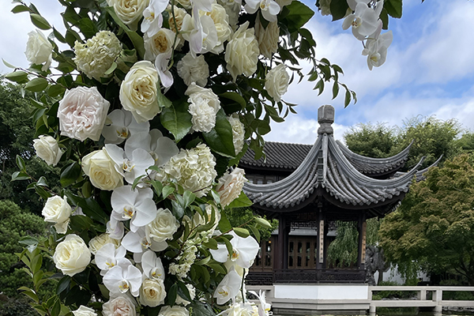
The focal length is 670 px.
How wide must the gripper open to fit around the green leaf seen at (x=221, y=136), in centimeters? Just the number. 5.0
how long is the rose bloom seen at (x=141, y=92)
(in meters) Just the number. 0.101
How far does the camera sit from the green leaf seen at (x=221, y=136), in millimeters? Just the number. 1204
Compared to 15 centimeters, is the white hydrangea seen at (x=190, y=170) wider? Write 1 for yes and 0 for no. 0
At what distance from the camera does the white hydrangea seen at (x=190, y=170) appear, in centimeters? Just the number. 114.4
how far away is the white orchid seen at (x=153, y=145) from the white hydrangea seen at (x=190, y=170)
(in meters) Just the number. 0.081
